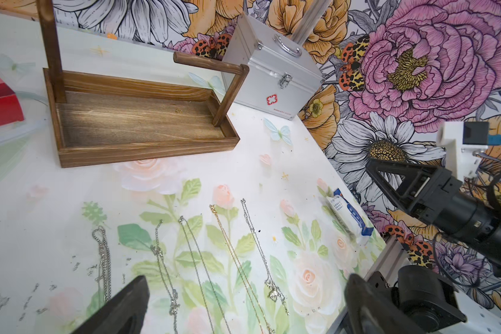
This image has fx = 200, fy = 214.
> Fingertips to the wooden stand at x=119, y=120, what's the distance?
379 mm
